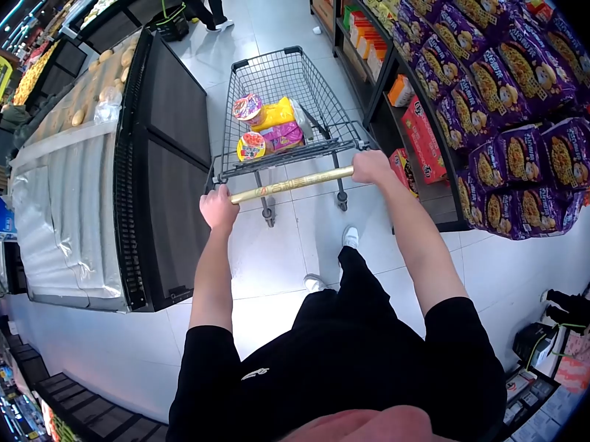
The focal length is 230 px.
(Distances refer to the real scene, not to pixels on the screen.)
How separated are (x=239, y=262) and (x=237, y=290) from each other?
0.200 meters

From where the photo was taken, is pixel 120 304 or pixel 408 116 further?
pixel 408 116

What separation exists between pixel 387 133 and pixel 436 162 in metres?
0.478

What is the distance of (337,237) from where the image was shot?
1.468 meters

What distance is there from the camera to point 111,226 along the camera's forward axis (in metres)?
0.653

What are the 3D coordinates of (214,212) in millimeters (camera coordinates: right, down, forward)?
(-204, -22, 547)

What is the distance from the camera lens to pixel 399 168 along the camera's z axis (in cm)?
110.9

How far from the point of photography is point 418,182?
926mm

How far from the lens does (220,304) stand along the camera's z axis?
34.3cm

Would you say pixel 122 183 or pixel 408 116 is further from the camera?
pixel 408 116

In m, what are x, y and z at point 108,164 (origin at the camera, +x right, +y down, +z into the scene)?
(-0.762, -0.238, 0.672)

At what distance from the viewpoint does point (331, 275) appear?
1438 mm

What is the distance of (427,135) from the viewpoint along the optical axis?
78.5 cm

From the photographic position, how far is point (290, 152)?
673 mm

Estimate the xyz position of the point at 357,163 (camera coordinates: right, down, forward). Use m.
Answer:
(0.154, -0.141, 0.529)

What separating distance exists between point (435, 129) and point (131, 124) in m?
1.218

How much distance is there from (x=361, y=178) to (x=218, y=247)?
0.362 m

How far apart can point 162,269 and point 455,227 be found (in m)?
1.129

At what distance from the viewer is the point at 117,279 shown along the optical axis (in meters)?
0.625

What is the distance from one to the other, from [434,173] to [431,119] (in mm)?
256
